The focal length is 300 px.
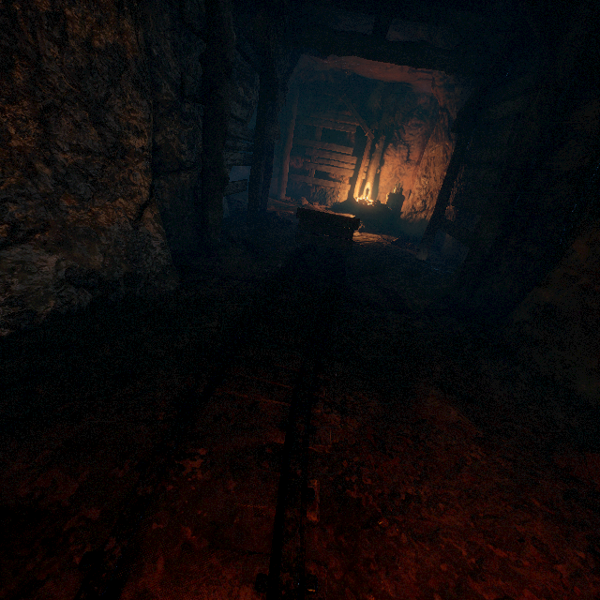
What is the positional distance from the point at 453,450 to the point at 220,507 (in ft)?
5.30

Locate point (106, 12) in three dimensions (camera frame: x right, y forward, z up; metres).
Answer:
(-1.68, 2.61, 2.50)

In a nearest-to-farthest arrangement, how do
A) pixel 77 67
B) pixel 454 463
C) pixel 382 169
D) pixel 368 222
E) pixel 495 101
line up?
pixel 454 463 → pixel 77 67 → pixel 495 101 → pixel 368 222 → pixel 382 169

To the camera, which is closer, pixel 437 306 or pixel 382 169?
pixel 437 306

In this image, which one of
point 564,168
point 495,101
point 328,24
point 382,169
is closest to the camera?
point 564,168

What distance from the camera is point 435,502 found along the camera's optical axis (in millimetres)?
1757

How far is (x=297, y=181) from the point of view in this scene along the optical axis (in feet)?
42.6

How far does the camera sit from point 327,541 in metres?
1.52

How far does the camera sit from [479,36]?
536 centimetres

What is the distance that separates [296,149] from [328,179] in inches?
70.0

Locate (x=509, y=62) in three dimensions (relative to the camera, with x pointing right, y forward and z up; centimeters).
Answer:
(370, 529, 419)

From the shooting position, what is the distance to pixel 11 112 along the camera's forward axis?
2.20 metres

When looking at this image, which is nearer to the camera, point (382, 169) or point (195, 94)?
point (195, 94)

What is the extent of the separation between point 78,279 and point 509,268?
5286 millimetres

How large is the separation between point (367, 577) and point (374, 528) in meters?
0.22

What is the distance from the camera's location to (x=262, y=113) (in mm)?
6371

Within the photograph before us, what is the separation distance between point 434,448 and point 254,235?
5.30m

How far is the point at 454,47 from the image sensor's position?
5.79m

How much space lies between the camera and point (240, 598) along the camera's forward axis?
1214mm

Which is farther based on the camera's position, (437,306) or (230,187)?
(230,187)

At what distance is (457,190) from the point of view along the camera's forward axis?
7078 mm

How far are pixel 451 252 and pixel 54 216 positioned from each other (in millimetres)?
7465

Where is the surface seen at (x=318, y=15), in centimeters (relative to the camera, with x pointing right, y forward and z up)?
(39, 638, 605)
